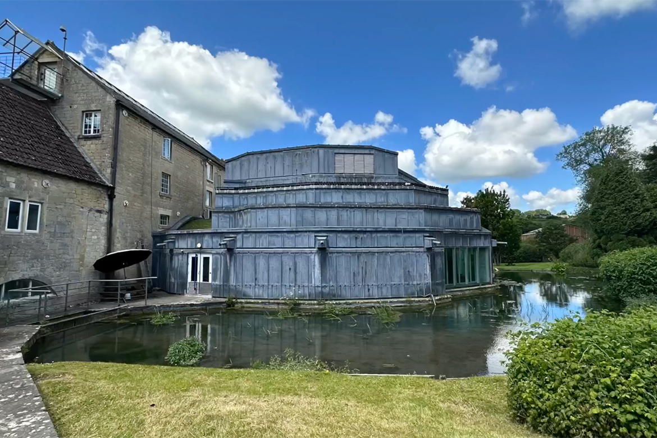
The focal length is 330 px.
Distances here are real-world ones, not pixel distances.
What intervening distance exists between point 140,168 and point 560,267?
3584cm

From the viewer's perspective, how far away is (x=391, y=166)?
2111 centimetres

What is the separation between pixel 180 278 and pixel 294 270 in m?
6.61

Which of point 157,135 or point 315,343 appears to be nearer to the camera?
point 315,343

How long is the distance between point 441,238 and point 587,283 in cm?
1283

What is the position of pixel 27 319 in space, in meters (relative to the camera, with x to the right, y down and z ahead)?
(-10.05, 3.37, 11.01)

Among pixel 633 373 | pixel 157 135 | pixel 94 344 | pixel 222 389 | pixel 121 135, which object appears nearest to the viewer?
pixel 633 373

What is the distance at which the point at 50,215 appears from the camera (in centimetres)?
1309

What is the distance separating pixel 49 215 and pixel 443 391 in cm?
1538

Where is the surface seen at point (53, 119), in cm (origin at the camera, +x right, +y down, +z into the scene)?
(-1375, -499, 1647)

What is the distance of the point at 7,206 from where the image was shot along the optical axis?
1153 cm

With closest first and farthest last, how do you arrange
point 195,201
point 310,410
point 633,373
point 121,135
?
point 633,373 < point 310,410 < point 121,135 < point 195,201

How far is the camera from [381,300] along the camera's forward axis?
15.9m

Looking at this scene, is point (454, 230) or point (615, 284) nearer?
point (615, 284)

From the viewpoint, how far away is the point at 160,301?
1516 cm

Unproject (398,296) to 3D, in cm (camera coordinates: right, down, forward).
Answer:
(345, 381, 1625)

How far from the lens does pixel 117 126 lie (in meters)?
16.9

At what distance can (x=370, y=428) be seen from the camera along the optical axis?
12.2 feet

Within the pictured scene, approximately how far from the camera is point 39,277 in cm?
1256

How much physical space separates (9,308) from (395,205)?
15826 millimetres

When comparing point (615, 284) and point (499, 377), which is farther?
point (615, 284)

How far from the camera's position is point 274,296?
16109 mm

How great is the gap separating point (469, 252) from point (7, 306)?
20914 mm
